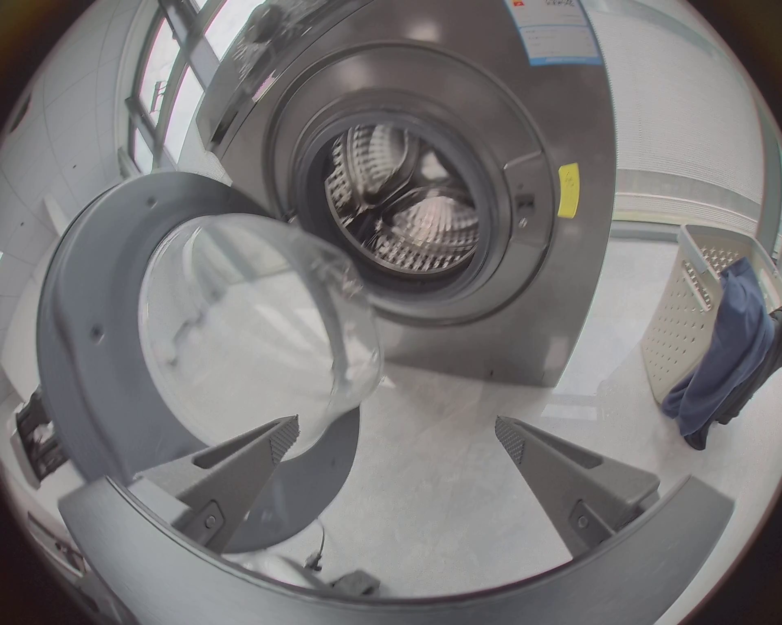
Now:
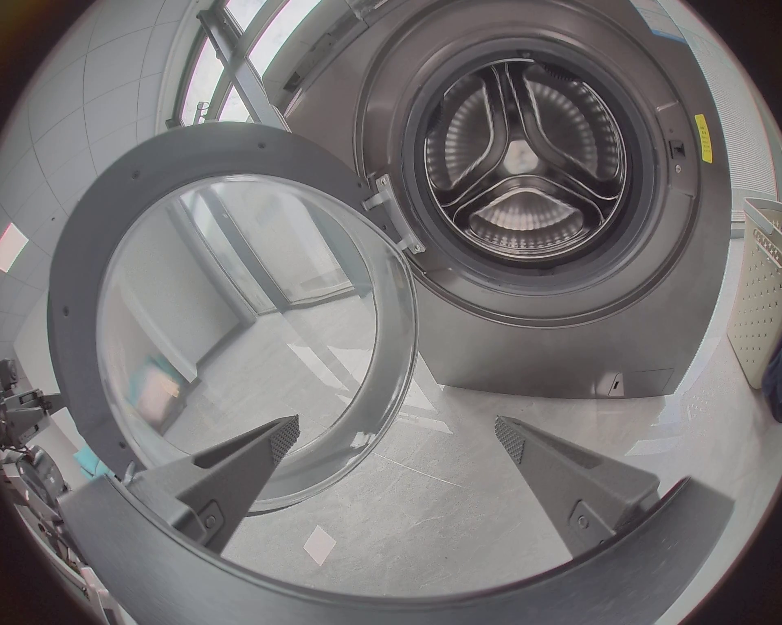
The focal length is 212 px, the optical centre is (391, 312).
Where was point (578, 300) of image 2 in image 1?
[442, 312]
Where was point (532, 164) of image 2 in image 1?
[444, 175]
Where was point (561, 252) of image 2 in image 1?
[433, 271]
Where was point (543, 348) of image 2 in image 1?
[427, 340]
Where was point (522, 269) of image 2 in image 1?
[403, 282]
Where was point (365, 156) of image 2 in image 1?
[279, 199]
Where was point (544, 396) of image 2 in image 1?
[442, 372]
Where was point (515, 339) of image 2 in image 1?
[405, 331]
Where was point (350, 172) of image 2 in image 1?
[269, 213]
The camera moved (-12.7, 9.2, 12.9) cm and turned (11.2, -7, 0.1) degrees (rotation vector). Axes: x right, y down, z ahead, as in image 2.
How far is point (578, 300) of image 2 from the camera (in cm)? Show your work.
Match in image 1: (442, 312)
Lens distortion: too large to triangulate
Estimated depth ~ 24.5 cm
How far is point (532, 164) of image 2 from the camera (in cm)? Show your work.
Match in image 1: (444, 175)
Lens distortion: too large to triangulate
Estimated depth ~ 35.9 cm
